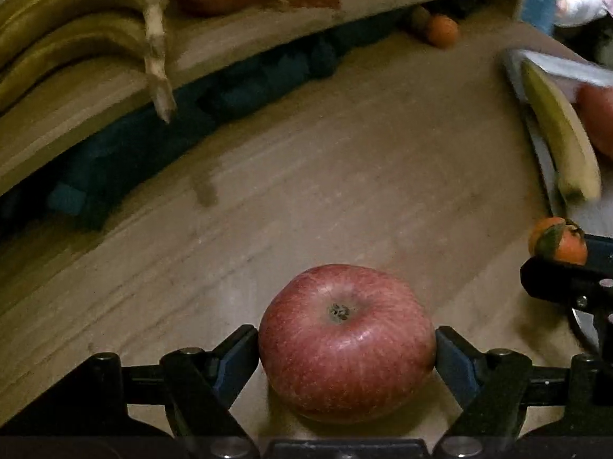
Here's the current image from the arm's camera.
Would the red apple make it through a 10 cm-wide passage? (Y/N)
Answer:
Y
